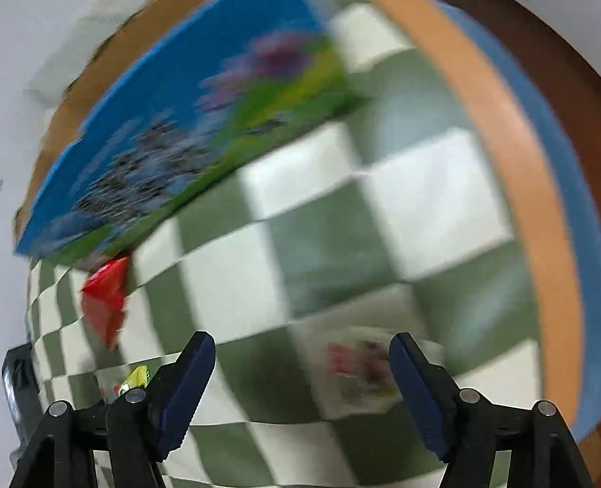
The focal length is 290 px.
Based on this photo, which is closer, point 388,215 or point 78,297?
point 388,215

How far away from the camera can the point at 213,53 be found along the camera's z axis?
0.126 metres

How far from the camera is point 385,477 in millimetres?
157

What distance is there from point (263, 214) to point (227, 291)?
0.064 meters

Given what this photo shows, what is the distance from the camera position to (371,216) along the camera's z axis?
0.593 feet

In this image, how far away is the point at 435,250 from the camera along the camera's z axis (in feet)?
0.543

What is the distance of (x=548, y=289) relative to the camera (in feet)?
0.442

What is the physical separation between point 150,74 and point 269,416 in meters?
0.242

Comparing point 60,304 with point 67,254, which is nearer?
point 67,254

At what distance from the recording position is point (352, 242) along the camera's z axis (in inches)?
7.22

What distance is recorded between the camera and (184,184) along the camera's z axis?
0.220 metres

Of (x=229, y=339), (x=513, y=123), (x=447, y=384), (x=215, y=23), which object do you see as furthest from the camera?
(x=229, y=339)

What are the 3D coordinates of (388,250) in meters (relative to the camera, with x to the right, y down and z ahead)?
(0.054, 0.004, 0.175)

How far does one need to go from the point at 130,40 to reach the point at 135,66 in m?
0.258

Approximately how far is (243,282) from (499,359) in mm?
185

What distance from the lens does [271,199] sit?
0.206 meters

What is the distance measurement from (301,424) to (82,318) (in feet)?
1.023

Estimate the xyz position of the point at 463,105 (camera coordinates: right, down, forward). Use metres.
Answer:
(0.110, -0.096, 0.161)

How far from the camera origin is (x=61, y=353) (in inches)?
12.23

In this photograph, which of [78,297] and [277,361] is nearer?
[277,361]

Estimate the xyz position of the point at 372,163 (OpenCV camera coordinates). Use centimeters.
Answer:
(4.7, -5.3, 18.3)

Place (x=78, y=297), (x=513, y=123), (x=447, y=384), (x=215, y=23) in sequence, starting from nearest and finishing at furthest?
(x=447, y=384) → (x=215, y=23) → (x=513, y=123) → (x=78, y=297)

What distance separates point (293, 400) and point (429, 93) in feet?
0.786
